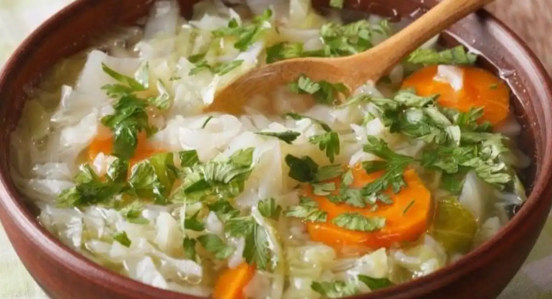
Question: Sanity check: how long is the chopped parsley seen at [215, 177] really?
Answer: ~1.0in

Question: Estimate the distance between the camera and the green vegetable piece seen at [442, 57].
Answer: ~13.8in

Question: length the green vegetable piece seen at [442, 57] please
Answer: ~0.9in

